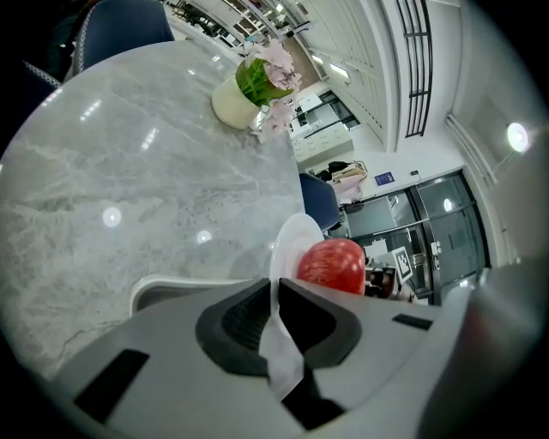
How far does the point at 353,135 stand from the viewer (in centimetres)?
328.5

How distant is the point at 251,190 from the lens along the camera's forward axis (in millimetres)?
272

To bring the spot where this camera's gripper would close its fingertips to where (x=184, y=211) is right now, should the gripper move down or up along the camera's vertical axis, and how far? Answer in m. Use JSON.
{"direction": "up", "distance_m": 0.061}

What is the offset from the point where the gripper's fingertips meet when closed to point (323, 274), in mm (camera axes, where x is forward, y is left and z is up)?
(12, -43, -5)

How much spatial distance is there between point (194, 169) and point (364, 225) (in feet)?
12.351

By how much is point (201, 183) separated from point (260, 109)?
20.6 centimetres

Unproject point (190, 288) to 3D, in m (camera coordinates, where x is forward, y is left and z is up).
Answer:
(0.115, 0.089, -0.076)

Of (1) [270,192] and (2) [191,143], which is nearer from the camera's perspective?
(2) [191,143]

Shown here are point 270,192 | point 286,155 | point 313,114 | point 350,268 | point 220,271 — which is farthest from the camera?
point 313,114

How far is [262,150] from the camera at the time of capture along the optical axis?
0.354 m

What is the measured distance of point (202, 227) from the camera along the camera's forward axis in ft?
0.544

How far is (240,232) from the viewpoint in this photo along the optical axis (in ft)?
0.721

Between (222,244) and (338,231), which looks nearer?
(222,244)

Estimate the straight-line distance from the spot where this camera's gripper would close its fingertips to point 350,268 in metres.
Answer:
0.071

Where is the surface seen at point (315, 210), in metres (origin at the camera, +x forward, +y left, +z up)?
(0.763, -0.252, 0.042)

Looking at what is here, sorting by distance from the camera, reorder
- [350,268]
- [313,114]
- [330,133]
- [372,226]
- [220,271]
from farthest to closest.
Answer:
[313,114], [330,133], [372,226], [220,271], [350,268]

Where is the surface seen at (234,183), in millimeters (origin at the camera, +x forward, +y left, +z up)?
(237, 74, 66)

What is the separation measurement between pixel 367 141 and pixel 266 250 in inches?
178.54

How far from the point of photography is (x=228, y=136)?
9.94 inches

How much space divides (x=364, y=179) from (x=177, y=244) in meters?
3.762

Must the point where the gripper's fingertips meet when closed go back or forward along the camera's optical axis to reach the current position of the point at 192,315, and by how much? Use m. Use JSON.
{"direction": "back", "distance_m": 0.061}

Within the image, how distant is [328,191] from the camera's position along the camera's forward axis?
2.646 ft

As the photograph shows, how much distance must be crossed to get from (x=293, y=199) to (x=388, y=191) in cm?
358.3

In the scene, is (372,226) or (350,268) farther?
(372,226)

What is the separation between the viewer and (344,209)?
9.216 ft

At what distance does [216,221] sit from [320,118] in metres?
5.451

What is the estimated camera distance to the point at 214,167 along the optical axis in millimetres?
206
